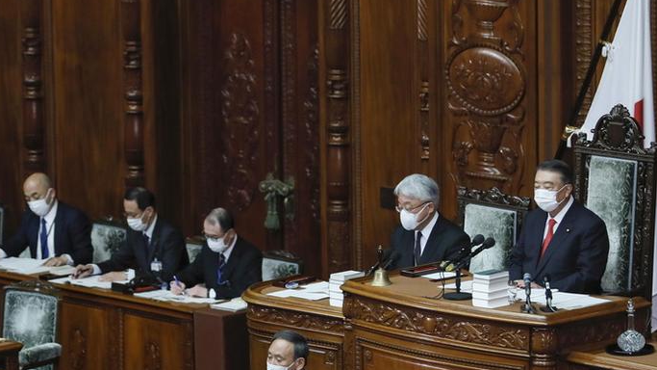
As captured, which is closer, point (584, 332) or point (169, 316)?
point (584, 332)

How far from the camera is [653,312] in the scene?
62.8ft

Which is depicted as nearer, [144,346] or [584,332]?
[584,332]

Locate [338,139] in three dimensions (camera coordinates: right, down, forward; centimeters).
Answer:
(6, -27, 2278)

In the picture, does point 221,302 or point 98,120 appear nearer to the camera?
point 221,302

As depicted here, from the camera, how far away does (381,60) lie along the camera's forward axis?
871 inches

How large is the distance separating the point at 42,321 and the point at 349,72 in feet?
10.1

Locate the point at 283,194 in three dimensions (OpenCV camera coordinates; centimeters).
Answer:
(-29, 6, 2490)

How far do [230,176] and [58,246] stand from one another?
7.45ft

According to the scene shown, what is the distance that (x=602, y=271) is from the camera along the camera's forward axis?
1674 centimetres

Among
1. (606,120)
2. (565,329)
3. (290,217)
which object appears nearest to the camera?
(565,329)

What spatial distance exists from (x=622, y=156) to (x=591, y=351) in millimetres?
3905

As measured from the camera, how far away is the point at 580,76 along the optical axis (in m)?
20.4

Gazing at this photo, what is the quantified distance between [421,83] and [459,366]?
6.71 meters

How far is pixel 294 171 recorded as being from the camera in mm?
24839

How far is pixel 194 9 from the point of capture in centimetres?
2536

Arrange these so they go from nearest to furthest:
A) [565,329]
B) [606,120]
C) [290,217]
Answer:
1. [565,329]
2. [606,120]
3. [290,217]

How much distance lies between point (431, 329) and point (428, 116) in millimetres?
6402

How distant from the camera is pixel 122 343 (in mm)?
21545

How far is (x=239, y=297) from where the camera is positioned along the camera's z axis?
69.4ft

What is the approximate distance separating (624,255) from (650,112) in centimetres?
97

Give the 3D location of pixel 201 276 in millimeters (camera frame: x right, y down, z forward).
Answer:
(-724, 519, 21834)

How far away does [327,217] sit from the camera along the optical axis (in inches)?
906
